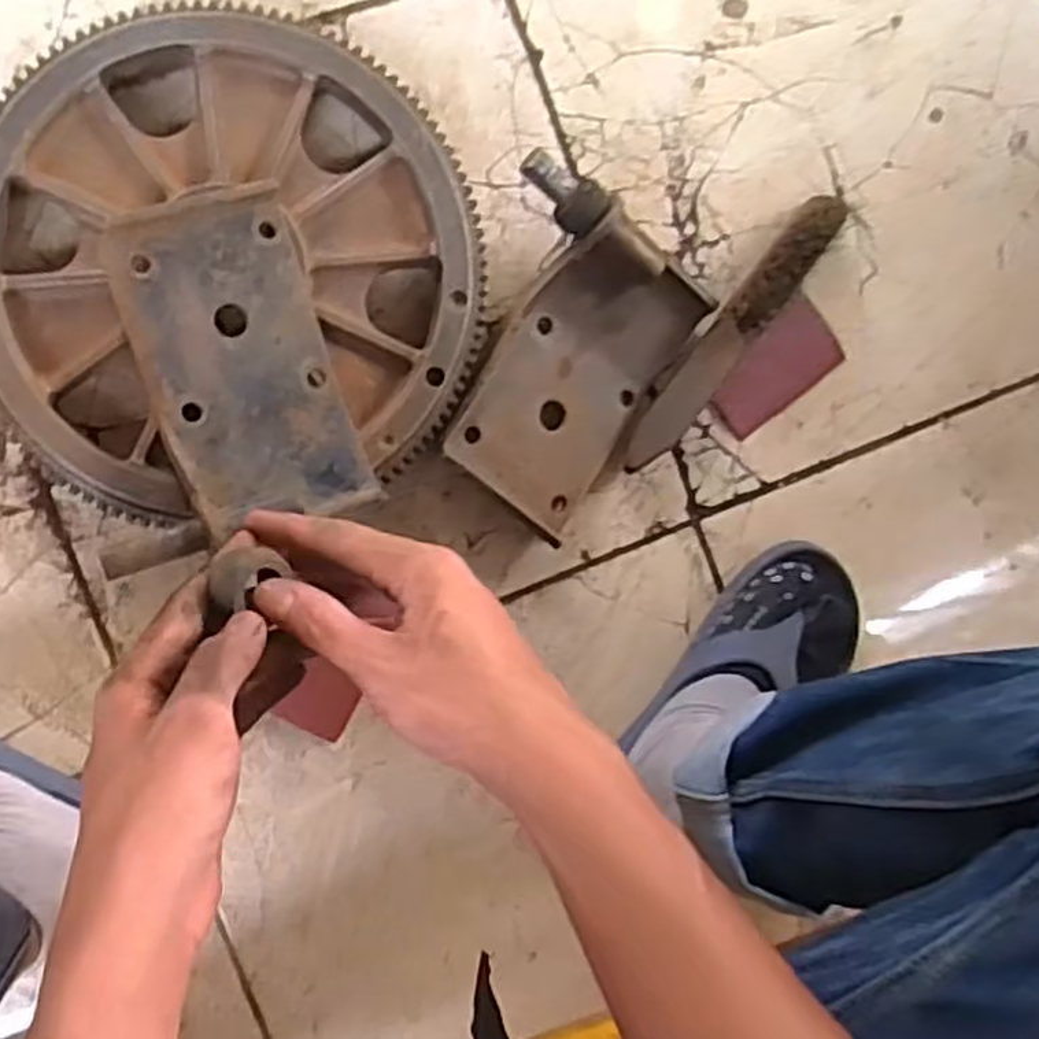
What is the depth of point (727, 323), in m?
0.643
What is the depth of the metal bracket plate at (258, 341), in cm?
56.5
